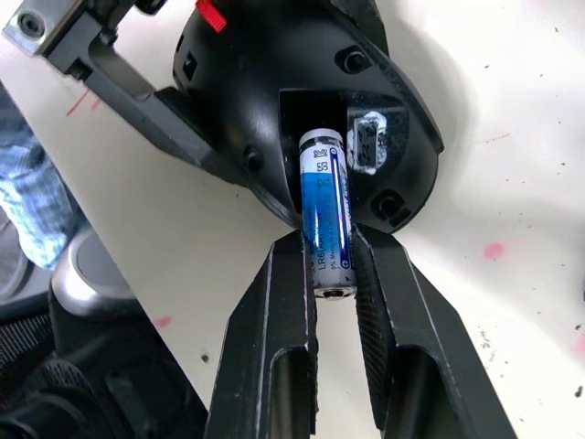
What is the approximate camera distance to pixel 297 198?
11.1 cm

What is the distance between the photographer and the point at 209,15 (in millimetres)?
116

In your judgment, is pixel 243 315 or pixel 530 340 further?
pixel 530 340

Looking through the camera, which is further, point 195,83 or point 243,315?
point 195,83

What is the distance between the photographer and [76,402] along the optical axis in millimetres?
254

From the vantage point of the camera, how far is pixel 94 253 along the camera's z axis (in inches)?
12.30

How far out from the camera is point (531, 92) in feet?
0.36

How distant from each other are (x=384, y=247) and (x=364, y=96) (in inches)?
1.82

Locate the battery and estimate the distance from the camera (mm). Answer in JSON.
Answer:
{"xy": [326, 220], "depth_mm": 93}

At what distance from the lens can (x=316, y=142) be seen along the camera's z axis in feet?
0.35

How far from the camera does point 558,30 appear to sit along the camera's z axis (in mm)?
107

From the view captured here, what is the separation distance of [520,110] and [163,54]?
14.5cm

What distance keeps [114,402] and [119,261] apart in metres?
0.16

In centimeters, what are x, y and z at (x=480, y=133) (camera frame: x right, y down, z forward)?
(6.0, -2.7, 11.4)

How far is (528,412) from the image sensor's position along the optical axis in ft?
0.36

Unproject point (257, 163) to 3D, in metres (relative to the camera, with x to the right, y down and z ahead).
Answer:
(-0.012, -0.017, 0.115)

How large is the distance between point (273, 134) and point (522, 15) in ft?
0.28
